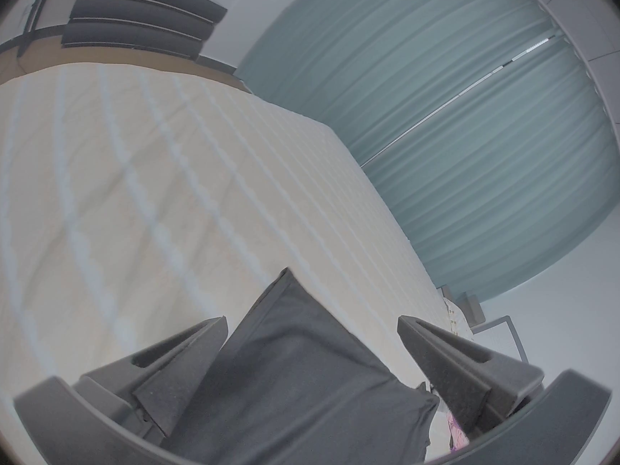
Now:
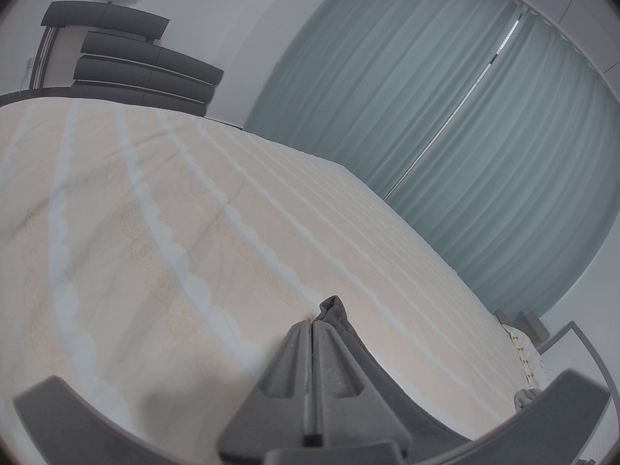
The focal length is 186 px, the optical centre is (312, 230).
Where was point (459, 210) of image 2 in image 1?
[429, 190]
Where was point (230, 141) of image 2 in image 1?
[233, 108]
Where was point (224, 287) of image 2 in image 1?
[240, 225]
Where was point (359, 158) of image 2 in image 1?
[349, 120]
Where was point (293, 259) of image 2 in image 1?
[275, 211]
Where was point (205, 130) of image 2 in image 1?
[213, 97]
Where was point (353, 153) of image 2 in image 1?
[344, 114]
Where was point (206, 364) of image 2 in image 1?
[233, 260]
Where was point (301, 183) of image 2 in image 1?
[288, 150]
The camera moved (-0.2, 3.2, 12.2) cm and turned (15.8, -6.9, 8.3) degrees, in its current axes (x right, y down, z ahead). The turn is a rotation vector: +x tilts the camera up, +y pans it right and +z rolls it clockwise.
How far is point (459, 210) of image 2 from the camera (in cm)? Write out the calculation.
Match in image 1: (429, 190)
Lens distortion: too large to triangulate
Depth ≈ 105.4 cm
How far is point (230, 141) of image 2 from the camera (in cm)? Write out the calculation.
Match in image 1: (233, 108)
Lens distortion: too large to triangulate
Depth ≈ 33.7 cm
